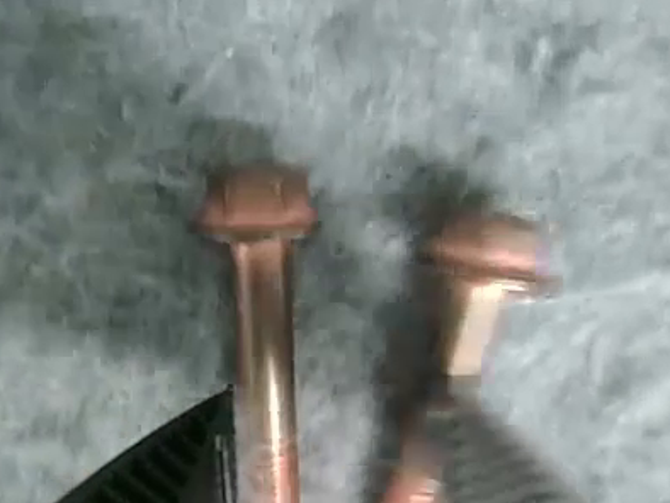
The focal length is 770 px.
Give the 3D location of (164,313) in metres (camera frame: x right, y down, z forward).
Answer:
(-0.029, 0.011, 0.129)

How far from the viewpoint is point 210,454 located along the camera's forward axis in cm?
11.2

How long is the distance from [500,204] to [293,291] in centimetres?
3.7

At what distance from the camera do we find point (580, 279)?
136 mm

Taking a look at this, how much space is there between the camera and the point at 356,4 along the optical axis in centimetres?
12.5

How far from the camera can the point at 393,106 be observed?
0.419 ft

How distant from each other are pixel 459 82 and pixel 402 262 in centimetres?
3.0

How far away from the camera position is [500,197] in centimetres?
13.2

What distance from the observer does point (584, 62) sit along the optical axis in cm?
13.0

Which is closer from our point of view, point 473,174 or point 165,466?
point 165,466

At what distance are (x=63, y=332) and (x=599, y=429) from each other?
3.77 inches

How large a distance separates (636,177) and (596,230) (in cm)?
1.1

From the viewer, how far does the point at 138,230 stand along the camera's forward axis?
126mm

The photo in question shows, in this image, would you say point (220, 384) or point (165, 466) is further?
point (220, 384)

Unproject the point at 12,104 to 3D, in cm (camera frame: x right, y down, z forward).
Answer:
(-5.1, -2.4, 12.1)

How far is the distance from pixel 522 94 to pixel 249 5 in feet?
0.151

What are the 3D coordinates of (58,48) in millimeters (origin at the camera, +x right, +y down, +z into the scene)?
(-44, -32, 120)

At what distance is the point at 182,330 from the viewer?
0.129 meters

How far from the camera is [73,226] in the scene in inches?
4.91

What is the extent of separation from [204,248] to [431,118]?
0.043 metres
